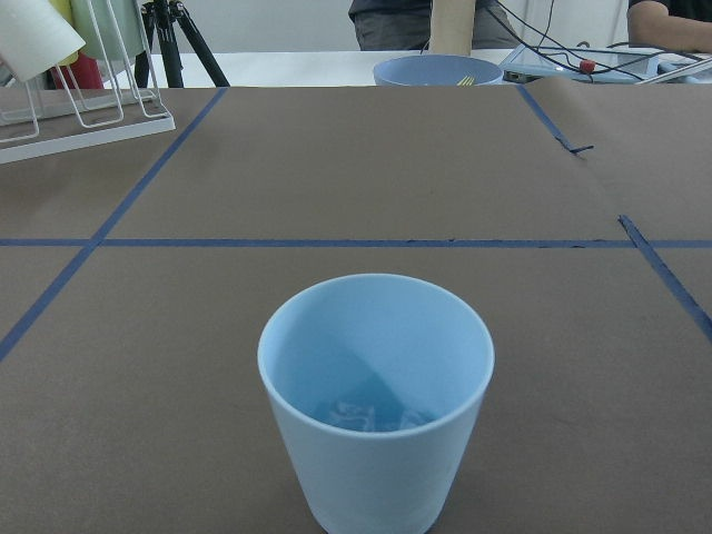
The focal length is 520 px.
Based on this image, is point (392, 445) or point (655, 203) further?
point (655, 203)

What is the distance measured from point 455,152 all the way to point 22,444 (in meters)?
0.421

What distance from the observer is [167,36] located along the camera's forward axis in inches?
31.49

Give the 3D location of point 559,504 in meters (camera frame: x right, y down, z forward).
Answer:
(0.084, 0.097, 0.213)

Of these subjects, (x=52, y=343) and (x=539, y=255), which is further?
(x=539, y=255)

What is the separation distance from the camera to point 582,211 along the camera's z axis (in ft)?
1.353

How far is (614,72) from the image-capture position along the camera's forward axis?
98.1 centimetres

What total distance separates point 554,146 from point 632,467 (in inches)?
14.70

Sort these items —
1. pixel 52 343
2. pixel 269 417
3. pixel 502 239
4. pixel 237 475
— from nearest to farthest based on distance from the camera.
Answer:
pixel 237 475
pixel 269 417
pixel 52 343
pixel 502 239

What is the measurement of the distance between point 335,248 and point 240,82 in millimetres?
852

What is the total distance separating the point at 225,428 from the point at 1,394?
4.88 inches

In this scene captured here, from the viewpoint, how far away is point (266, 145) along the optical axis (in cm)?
53.7

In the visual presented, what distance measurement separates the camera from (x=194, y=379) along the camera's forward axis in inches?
10.78

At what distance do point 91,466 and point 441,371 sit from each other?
0.163 metres

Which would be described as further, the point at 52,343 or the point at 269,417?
the point at 52,343

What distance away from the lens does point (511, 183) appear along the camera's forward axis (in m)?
0.457

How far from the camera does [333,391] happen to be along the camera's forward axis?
215 millimetres

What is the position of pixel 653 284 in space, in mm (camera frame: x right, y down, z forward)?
(192, 9, 334)

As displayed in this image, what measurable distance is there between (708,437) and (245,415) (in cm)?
21.8

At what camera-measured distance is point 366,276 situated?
0.198 m

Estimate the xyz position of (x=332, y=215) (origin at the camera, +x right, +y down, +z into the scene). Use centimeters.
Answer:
(-2.0, -4.4, 41.5)

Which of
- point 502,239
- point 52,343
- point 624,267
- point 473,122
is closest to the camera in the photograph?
point 52,343

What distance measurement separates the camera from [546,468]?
8.92 inches
